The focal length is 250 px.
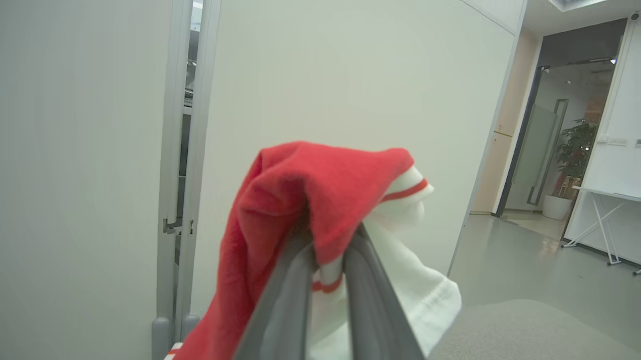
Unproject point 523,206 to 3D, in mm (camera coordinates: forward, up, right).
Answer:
(3896, -438, 3287)

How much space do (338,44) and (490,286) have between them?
199.6cm

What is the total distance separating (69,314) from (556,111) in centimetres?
545.2

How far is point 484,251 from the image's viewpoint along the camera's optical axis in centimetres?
236.9

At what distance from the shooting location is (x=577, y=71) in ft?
11.757

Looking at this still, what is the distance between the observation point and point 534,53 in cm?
336.5

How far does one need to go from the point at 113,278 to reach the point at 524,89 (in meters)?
4.710

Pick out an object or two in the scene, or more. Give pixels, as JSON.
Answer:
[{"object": "clothing", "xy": [310, 175]}]

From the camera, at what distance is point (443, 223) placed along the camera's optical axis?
95.1cm

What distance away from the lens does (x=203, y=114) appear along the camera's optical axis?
0.558 metres

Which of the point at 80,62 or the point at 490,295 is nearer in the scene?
the point at 80,62

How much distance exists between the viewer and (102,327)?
1.887ft

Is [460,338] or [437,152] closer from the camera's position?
[460,338]

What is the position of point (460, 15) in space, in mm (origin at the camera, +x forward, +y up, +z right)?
(758, 519, 447)

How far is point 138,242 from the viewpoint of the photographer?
1.863 ft

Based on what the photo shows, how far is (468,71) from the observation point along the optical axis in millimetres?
824

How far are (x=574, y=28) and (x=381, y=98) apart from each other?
4414 mm

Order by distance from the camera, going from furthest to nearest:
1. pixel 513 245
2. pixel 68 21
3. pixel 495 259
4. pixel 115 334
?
pixel 513 245 → pixel 495 259 → pixel 115 334 → pixel 68 21
